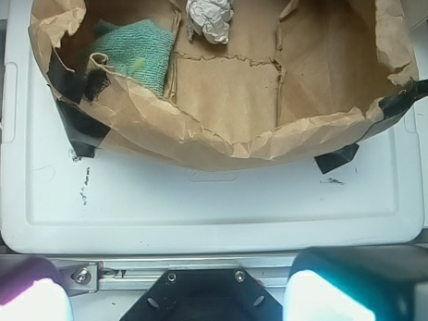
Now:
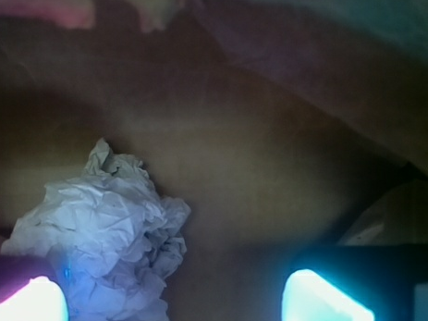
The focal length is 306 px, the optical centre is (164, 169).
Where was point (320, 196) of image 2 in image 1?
[284, 6]
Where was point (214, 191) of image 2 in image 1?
[242, 2]
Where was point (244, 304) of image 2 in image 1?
[254, 44]
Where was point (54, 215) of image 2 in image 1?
out of view
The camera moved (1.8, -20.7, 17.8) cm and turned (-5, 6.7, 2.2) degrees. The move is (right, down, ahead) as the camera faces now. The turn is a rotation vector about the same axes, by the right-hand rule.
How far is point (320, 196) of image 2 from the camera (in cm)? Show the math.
Match in image 1: (284, 6)
Lens distortion: too large to triangulate
Depth ≈ 11.9 cm
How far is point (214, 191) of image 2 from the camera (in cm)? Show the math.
Match in image 1: (242, 2)
Lens distortion: small
Corrected for the turn = (242, 2) rotated by (5, -6.7, -2.2) degrees = (201, -33)
Disparity in y = -33 - 191 = -224 px
Pixels from centre = -33 - 169 = -202 px
Depth = (focal length * move down - pixels from centre * move ahead) / disparity = (306 * (-20.7) - (-202) * 17.8) / (-224) = (-6334.2 - (-3595.6)) / (-224) = -2738.6 / (-224) = 12.2 cm
